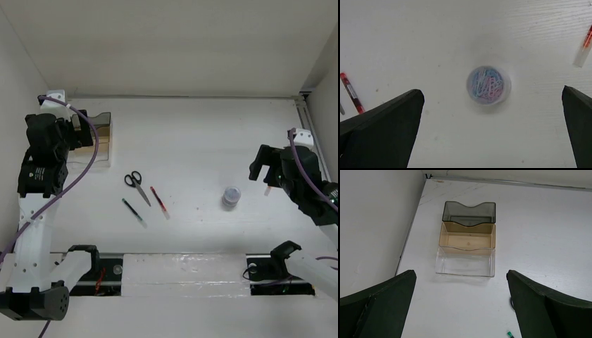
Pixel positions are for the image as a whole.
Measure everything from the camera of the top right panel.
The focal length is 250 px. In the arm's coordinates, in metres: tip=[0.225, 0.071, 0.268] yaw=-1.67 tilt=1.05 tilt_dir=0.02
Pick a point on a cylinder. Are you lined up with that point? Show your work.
Cylinder: at (492, 90)
Going straight down, the gripper lands at: (530, 98)
Error right in the image ≈ -0.049 m
Error up in the image ≈ 0.011 m
Image right, in the arm's axes = (cos(yaw), sin(yaw)) = (cos(-1.67), sin(-1.67)) = (-0.099, -0.995)
Image up, in the arm's axes = (-sin(yaw), cos(yaw)) = (0.995, -0.099)
Move = error right × image right + error up × image up = -0.049 × (-0.099, -0.995) + 0.011 × (0.995, -0.099) = (0.016, 0.048) m
Goal = tip + move = (0.225, 0.071) + (0.016, 0.048) = (0.241, 0.119) m
Length of the move = √(0.016² + 0.048²) = 0.051 m
Lined up (within 0.02 m)? 0.051 ≥ 0.02, so no
